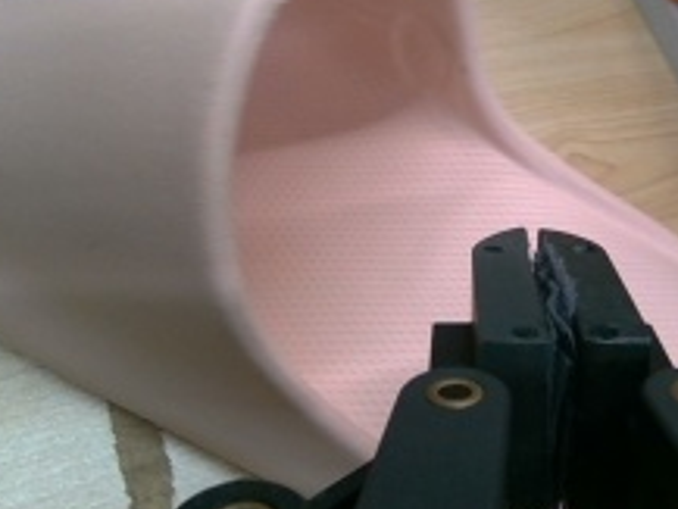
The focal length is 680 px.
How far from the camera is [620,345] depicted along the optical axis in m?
0.07

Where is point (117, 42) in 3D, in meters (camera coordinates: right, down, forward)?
(-0.029, -0.029, 0.101)

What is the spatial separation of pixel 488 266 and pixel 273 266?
0.05 meters

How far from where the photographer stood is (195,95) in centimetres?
9.5

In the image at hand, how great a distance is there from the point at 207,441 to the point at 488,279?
7.3 cm

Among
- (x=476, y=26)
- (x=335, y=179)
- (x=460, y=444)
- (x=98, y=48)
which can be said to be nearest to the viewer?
(x=460, y=444)

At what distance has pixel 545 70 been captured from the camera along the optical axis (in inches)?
7.89

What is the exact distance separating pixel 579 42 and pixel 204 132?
0.507 feet

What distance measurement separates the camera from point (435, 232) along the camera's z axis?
14.1 centimetres

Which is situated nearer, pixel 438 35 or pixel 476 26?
pixel 438 35

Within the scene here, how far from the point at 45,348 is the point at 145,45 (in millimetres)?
67

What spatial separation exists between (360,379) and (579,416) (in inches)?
2.19

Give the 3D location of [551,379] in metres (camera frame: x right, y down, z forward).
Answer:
(0.025, 0.015, 0.077)

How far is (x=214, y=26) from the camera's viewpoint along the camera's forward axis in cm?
9.4

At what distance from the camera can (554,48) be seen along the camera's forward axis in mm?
205

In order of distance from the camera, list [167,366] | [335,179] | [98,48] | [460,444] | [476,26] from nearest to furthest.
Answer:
[460,444] < [98,48] < [167,366] < [335,179] < [476,26]

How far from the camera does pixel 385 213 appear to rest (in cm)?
14.2

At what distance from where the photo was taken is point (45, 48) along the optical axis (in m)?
0.11

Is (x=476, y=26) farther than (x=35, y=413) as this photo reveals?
Yes

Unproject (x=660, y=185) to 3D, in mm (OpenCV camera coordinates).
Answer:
(95, -21, 188)

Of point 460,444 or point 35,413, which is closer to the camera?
point 460,444

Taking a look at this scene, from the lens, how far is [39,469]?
142 mm

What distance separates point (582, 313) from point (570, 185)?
0.250 ft
